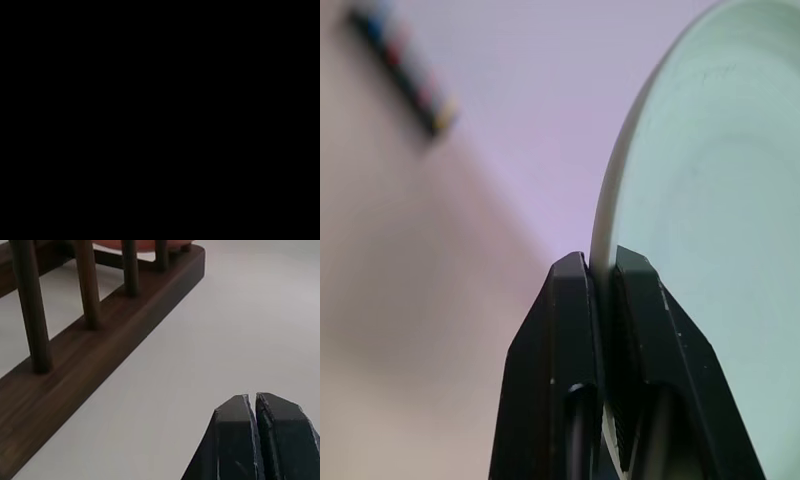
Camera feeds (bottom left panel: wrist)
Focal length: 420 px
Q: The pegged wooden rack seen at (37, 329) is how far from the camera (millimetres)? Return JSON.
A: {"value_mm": 174}
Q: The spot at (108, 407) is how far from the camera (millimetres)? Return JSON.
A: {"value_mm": 190}
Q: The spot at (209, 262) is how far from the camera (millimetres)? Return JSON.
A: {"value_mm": 320}
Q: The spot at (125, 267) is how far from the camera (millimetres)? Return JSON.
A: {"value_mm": 231}
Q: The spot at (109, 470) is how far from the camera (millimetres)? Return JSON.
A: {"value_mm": 160}
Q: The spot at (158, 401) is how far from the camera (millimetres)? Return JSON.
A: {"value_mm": 192}
